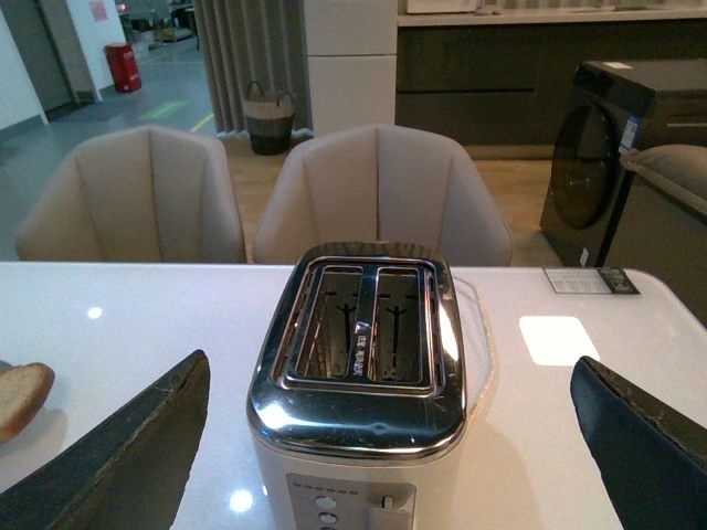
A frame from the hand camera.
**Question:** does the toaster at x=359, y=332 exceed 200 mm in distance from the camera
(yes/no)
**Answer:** Yes

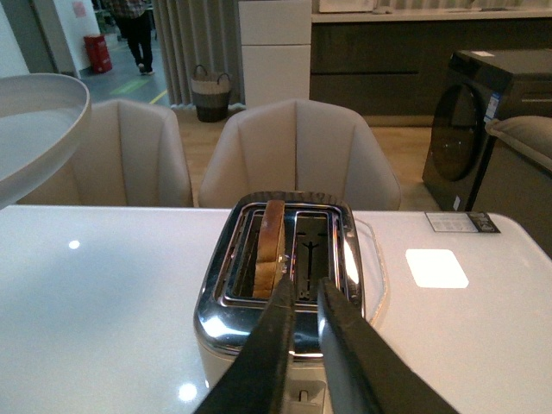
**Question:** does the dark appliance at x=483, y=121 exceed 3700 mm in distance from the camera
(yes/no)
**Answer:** No

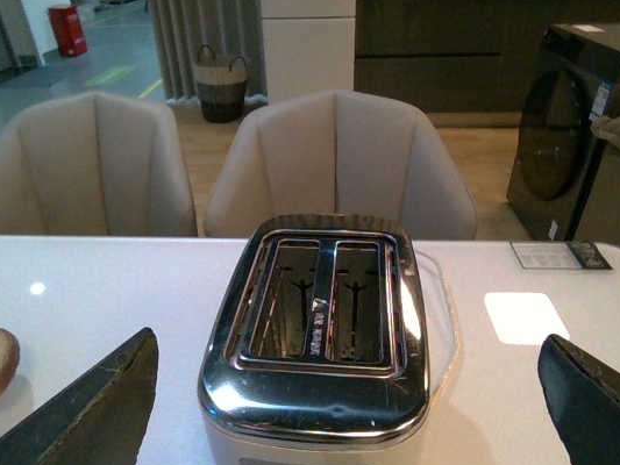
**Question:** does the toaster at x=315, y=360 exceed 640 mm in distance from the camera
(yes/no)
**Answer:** No

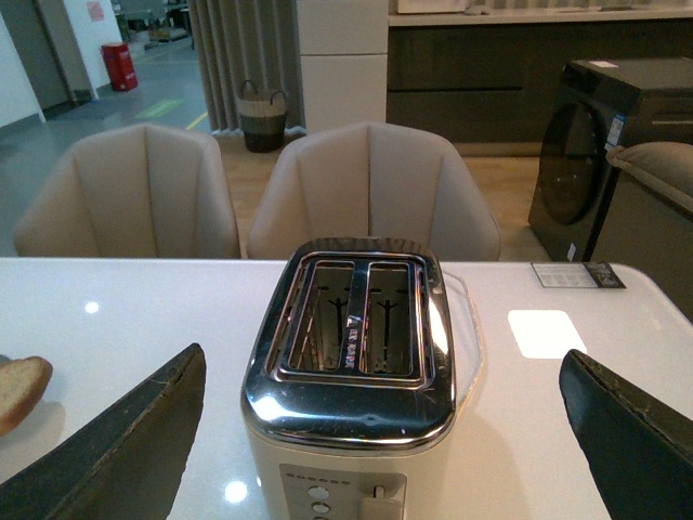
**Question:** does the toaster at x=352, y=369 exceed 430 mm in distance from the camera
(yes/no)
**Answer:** No

